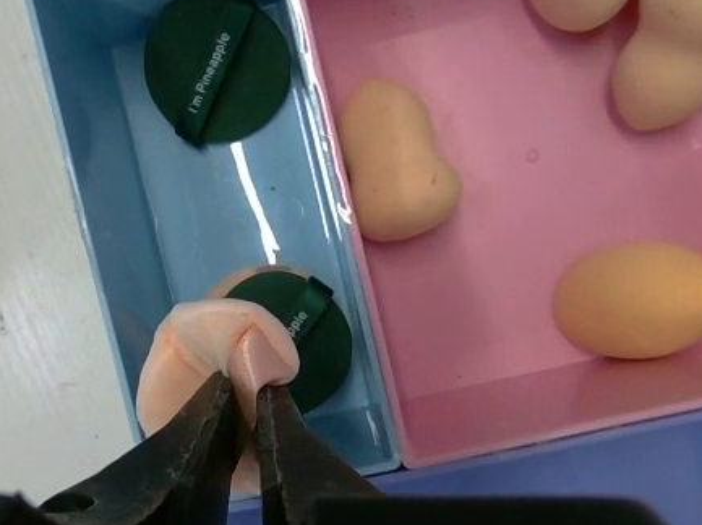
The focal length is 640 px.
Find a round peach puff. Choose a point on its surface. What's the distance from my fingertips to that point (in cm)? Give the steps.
Where the fingertips would meet: at (245, 388), depth ~ 14.9 cm
Round peach puff: at (200, 347), depth ~ 14.3 cm
Forward = object depth - fingertip depth = 14.3 - 14.9 = -0.6 cm
Right of the fingertips ~ -1.0 cm
Down from the fingertips ~ -1.0 cm
Distance = sqrt(forward**2 + right**2 + down**2) = sqrt((-0.6)**2 + (-1.0)**2 + (-1.0)**2) = 1.5 cm
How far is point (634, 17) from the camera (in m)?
0.221
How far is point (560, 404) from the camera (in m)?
0.194
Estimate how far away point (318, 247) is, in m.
0.244
